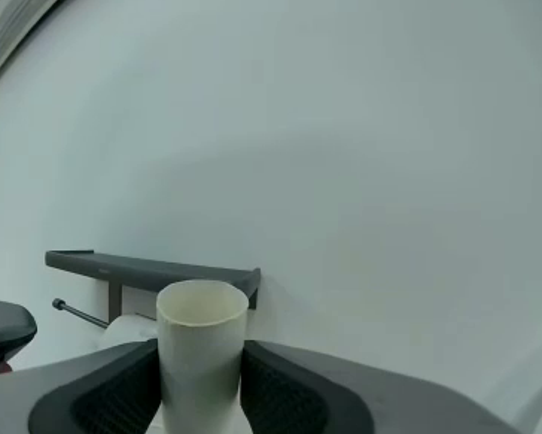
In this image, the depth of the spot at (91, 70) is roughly 15.7 inches.
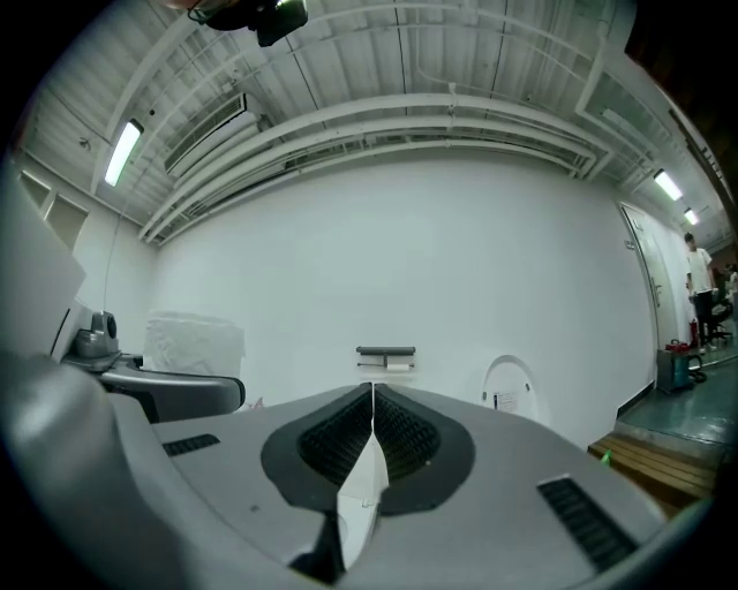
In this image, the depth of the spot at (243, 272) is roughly 51.5 inches.
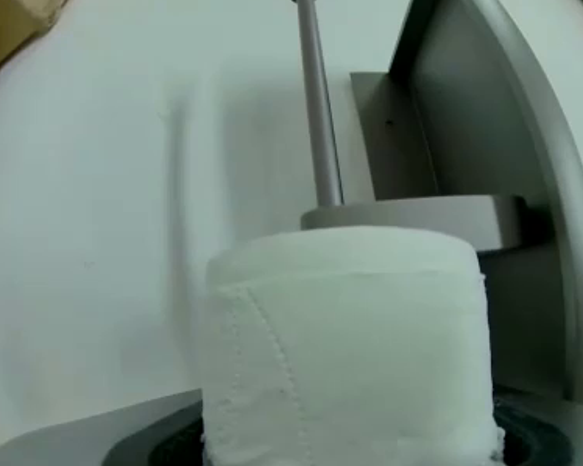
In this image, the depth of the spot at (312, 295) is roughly 2.3 inches.
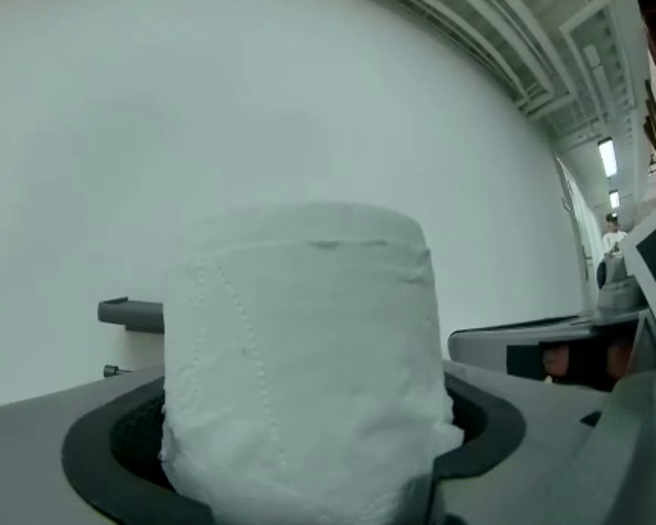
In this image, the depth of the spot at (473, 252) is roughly 25.6 inches.
